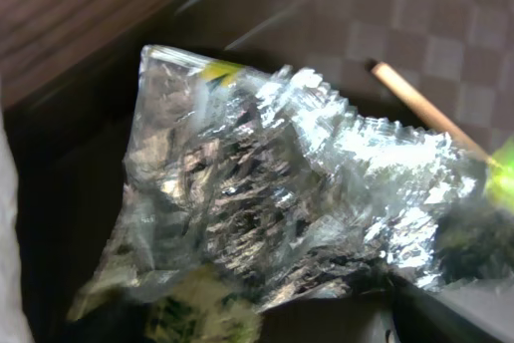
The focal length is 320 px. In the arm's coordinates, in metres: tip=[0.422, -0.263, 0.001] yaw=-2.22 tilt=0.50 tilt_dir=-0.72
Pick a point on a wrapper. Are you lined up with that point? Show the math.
Wrapper: at (294, 192)
Going straight down, the gripper lands at: (268, 294)
Offset right in the picture ≈ 0.006 m
Offset up in the picture ≈ 0.030 m
Picture right, in the arm's axes = (cos(yaw), sin(yaw)) = (cos(-2.22), sin(-2.22)) = (-0.605, -0.797)
Picture up, in the arm's axes = (-sin(yaw), cos(yaw)) = (0.797, -0.605)
Move = offset right * picture right + offset up * picture up = 0.006 * (-0.605, -0.797) + 0.030 * (0.797, -0.605) = (0.020, -0.023) m
New position = tip + move = (0.422, -0.263) + (0.020, -0.023) = (0.442, -0.286) m
Length of the move = sqrt(0.020^2 + (-0.023)^2) = 0.030 m
Lined up (within 0.02 m)? 0.030 >= 0.02, so no
